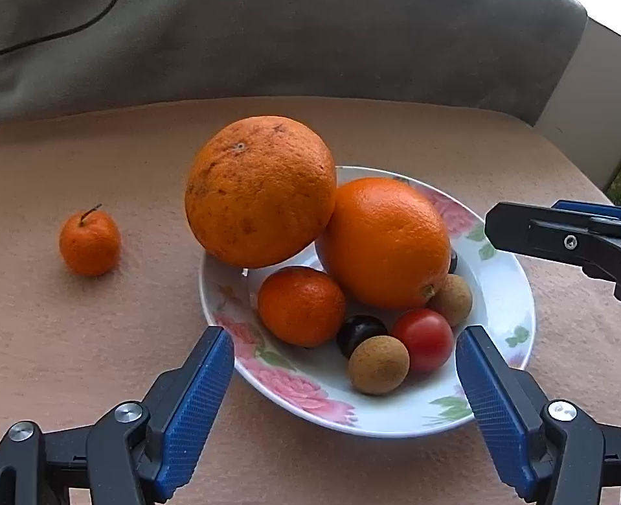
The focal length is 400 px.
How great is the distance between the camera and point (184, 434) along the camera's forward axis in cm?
7.8

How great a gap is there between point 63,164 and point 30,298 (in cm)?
12.2

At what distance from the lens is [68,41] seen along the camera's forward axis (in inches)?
9.31

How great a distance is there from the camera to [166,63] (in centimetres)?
27.7

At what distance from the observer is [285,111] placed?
33.9cm

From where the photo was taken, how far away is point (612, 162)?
600 mm

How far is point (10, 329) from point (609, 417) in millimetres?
347

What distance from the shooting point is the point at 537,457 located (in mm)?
60

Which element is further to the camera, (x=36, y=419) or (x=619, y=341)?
(x=619, y=341)

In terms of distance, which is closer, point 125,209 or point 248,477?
point 248,477

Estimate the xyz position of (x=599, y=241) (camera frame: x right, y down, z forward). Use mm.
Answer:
(89, -2, 100)

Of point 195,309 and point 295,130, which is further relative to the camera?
point 195,309

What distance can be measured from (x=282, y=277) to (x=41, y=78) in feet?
0.860

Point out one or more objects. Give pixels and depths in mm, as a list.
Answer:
- cherry tomato (423, 338): 176 mm
- rougher orange (259, 189): 155 mm
- floral plate (508, 316): 196 mm
- small mandarin (89, 244): 189 mm

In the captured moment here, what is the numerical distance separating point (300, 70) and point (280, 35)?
0.044 m

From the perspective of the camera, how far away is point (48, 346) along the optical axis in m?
0.170

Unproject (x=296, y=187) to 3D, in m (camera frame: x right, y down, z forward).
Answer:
(-0.006, -0.026, 0.159)

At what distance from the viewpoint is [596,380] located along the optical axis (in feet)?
0.643
